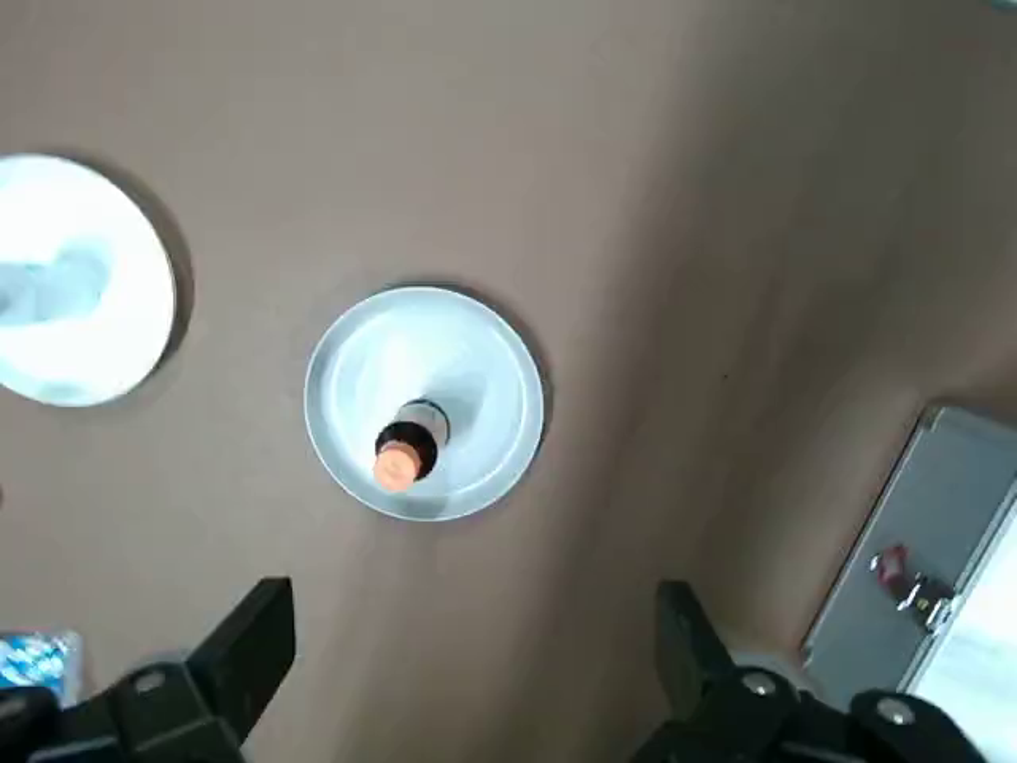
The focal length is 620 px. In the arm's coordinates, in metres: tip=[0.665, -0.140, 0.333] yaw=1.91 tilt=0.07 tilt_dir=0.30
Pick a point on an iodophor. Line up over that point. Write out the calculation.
Iodophor: at (407, 447)
Where the gripper would land: (508, 373)
Error right in the picture: about -0.065 m
Error up in the picture: about -0.033 m
Picture right, in the arm's axes = (cos(yaw), sin(yaw)) = (cos(1.91), sin(1.91)) = (-0.333, 0.943)
Picture up, in the arm's axes = (-sin(yaw), cos(yaw)) = (-0.943, -0.333)
Move = error right * picture right + error up * picture up = -0.065 * (-0.333, 0.943) + (-0.033) * (-0.943, -0.333) = (0.053, -0.050) m
Goal = tip + move = (0.665, -0.140) + (0.053, -0.050) = (0.718, -0.190) m
Length of the move = sqrt(0.053^2 + (-0.050)^2) = 0.073 m
Lined up before the move (within 0.02 m)? 0.073 >= 0.02, so no
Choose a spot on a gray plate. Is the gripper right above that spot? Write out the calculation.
Gray plate: at (374, 358)
Where the gripper would land: (508, 373)
Error right in the picture: about -0.105 m
Error up in the picture: about 0.013 m
Picture right, in the arm's axes = (cos(yaw), sin(yaw)) = (cos(1.91), sin(1.91)) = (-0.333, 0.943)
Picture up, in the arm's axes = (-sin(yaw), cos(yaw)) = (-0.943, -0.333)
Move = error right * picture right + error up * picture up = -0.105 * (-0.333, 0.943) + 0.013 * (-0.943, -0.333) = (0.023, -0.103) m
Goal = tip + move = (0.665, -0.140) + (0.023, -0.103) = (0.688, -0.243) m
Length of the move = sqrt(0.023^2 + (-0.103)^2) = 0.106 m
Lined up (within 0.02 m)? 0.106 >= 0.02, so no
